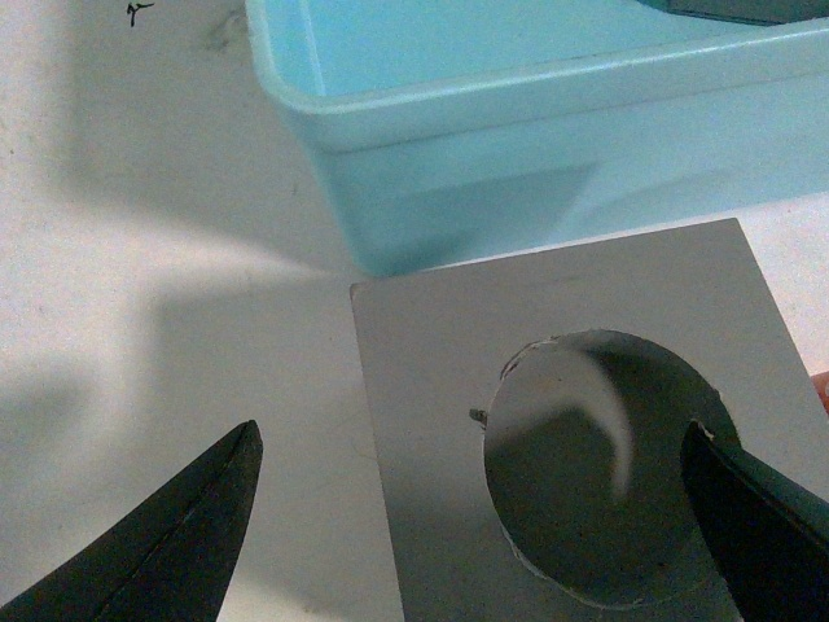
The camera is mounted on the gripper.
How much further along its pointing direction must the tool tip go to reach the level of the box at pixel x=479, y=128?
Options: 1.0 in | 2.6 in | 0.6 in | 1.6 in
1.6 in
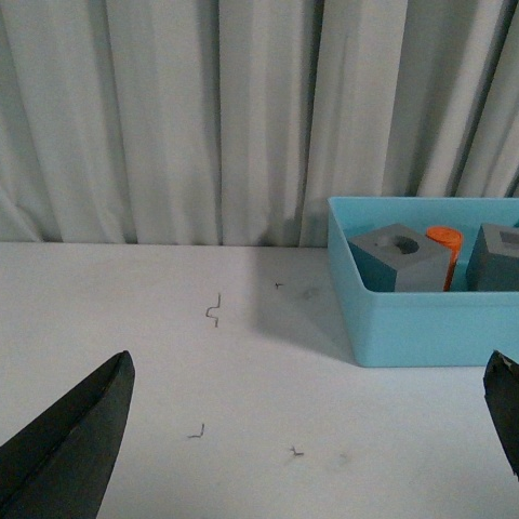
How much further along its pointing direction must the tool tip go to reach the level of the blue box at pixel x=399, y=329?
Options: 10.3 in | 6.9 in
10.3 in
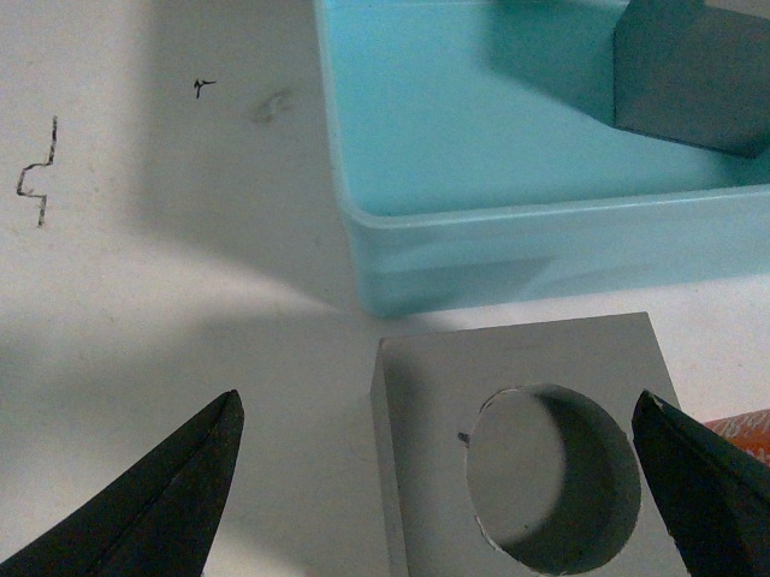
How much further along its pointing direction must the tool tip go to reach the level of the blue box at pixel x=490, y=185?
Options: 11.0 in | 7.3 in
7.3 in
